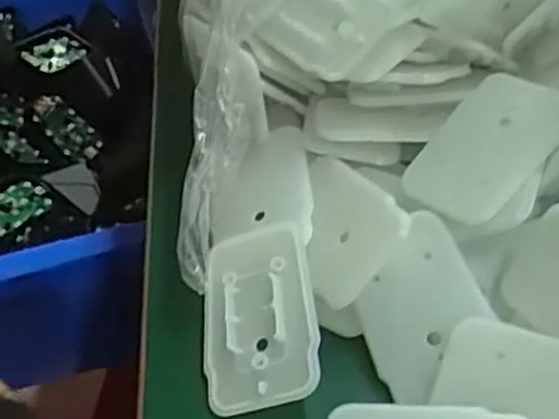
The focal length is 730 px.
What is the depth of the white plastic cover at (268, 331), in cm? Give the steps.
Endpoints: (263, 227), (263, 409)
Actual size ~ 6.6 cm
Apparent size = 409 - 227 = 182 px
Distance = focal length * actual size / apparent size = 730 * 6.6 / 182 = 26.5 cm
